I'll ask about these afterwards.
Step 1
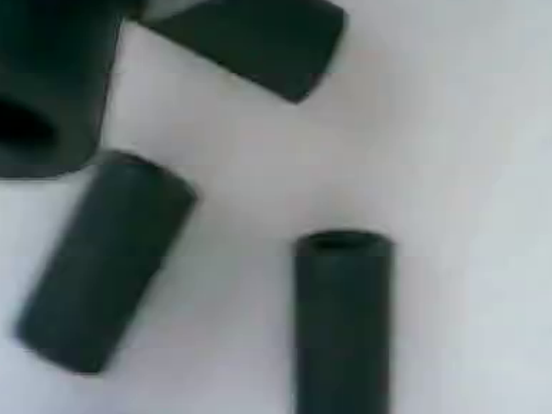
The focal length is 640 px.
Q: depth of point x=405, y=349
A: 23.8 cm
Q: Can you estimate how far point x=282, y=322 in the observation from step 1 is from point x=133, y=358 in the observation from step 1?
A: 5.8 cm
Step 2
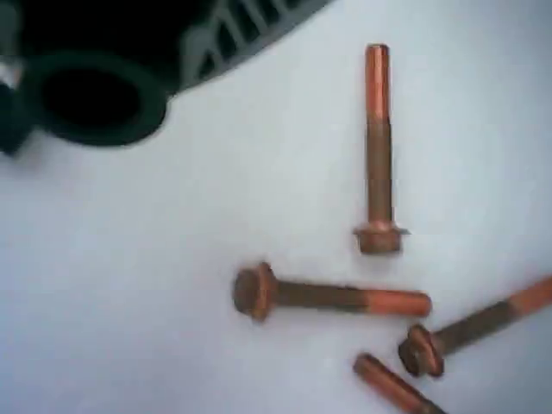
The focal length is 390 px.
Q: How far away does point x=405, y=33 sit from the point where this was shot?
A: 28.7 cm
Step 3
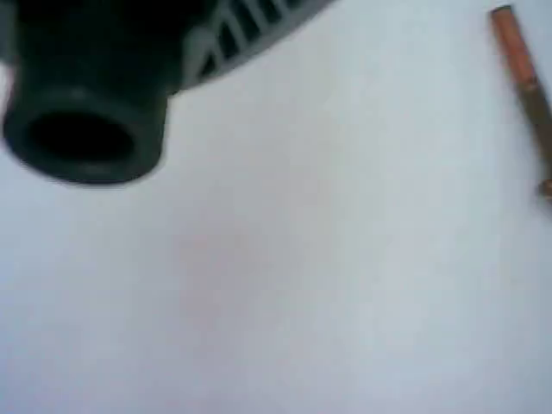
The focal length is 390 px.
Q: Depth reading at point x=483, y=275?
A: 24.2 cm
